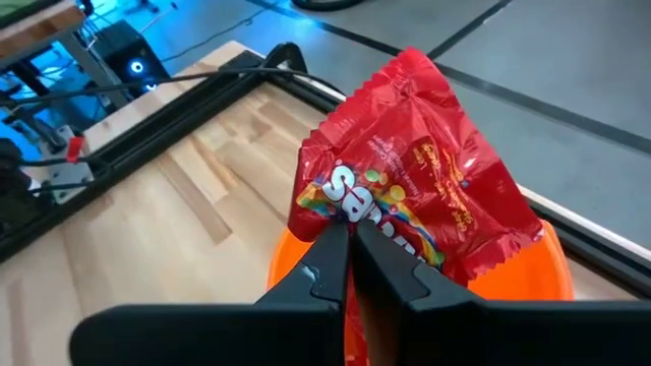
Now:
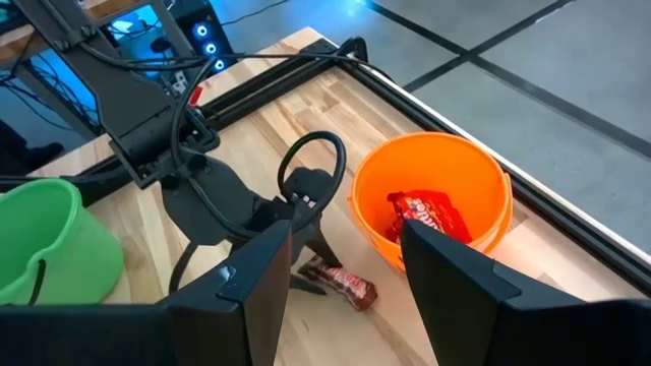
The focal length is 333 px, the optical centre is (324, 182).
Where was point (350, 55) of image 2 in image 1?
[282, 66]
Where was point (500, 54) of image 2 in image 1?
[455, 57]
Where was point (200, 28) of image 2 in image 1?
[135, 65]
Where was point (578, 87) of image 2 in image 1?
[535, 81]
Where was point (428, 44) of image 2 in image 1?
[380, 55]
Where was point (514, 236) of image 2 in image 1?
hidden
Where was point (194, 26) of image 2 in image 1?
[128, 63]
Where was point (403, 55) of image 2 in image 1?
[356, 69]
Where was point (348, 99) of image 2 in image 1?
[283, 121]
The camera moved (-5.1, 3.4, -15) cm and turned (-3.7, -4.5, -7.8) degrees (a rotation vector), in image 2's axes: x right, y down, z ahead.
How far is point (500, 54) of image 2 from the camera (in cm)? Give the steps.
In image 1: (455, 57)
Lens distortion: small
Without the rotation = (455, 57) rotated by (3.7, 4.5, 7.8) degrees = (509, 49)
Parallax in x = 509 - 500 = 9 px, too small to triangulate
Estimated depth ≈ 187.9 cm
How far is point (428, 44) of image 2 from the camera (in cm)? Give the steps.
In image 1: (380, 55)
Lens distortion: small
Without the rotation = (380, 55) rotated by (3.7, 4.5, 7.8) degrees = (428, 38)
Parallax in y = 38 - 44 = -6 px, too small to triangulate
Estimated depth ≈ 207.6 cm
